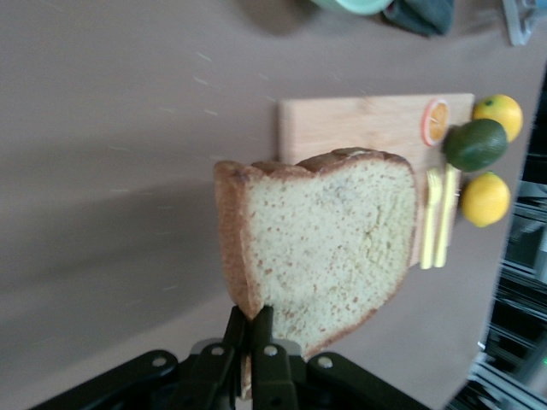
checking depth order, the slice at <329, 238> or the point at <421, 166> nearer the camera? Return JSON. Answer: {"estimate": "slice at <329, 238>"}
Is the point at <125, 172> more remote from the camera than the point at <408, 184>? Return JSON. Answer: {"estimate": true}
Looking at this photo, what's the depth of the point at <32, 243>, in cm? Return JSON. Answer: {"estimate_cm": 20.9}
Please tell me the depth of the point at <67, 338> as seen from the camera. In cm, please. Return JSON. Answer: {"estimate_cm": 23.7}
